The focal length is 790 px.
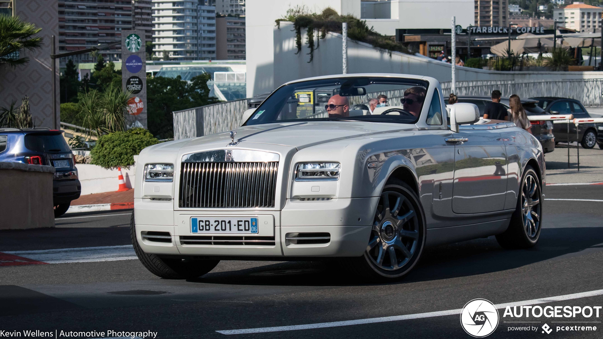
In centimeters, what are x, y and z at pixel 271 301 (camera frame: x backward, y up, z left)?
(-544, -91, 21)

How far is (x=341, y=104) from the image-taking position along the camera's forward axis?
727cm

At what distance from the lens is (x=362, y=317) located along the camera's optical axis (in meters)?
4.88

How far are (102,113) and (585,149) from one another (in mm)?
17268

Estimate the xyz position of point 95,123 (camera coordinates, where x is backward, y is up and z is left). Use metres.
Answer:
(-27.14, 1.59, 7.06)

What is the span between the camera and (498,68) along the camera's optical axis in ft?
148

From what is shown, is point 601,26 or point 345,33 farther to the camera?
point 601,26

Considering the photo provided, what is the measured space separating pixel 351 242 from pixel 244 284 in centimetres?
115

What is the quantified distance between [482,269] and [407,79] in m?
1.91

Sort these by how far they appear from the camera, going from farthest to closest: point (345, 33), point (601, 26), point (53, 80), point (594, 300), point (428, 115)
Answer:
point (601, 26) > point (53, 80) > point (345, 33) > point (428, 115) > point (594, 300)

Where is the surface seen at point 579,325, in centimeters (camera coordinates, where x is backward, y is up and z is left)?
(-473, -93, -166)

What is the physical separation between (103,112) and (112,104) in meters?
0.54

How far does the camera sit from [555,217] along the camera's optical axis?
446 inches

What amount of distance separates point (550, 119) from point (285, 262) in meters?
14.3

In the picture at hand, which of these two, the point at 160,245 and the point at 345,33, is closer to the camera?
the point at 160,245

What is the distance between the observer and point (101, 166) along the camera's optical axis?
949 inches

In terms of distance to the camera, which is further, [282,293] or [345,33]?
[345,33]

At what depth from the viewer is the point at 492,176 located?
7.50 metres

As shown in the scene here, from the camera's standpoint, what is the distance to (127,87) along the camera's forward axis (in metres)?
27.8

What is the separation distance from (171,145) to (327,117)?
61.0 inches

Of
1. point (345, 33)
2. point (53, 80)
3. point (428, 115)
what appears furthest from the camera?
point (53, 80)

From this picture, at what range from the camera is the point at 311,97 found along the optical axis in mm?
7477

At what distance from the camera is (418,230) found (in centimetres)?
635
